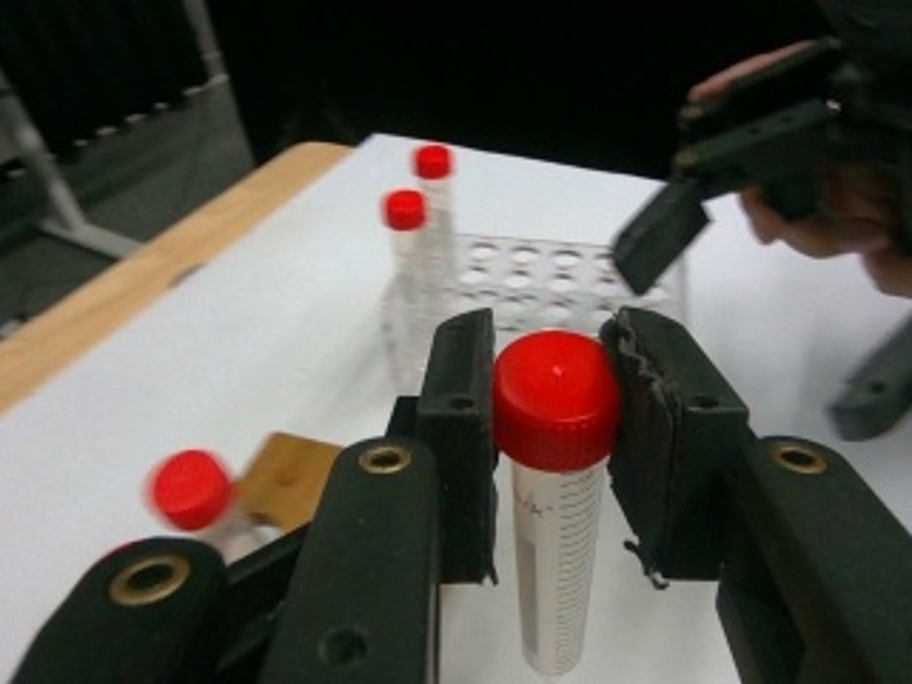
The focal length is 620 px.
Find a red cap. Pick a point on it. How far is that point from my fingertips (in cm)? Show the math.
Where the fingertips would meet: pixel (548, 384), depth: about 11.4 cm
Red cap: pixel (192, 483), depth: about 16.9 cm
Ahead = object depth - fingertip depth = 16.9 - 11.4 = 5.5 cm
Right of the fingertips: about -9.3 cm
Down from the fingertips: about 3.1 cm
Total distance = sqrt(ahead^2 + right^2 + down^2) = sqrt(5.5^2 + (-9.3)^2 + 3.1^2) = 11.2 cm
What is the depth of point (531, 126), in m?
1.14
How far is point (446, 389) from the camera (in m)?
0.08
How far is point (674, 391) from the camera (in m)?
0.07
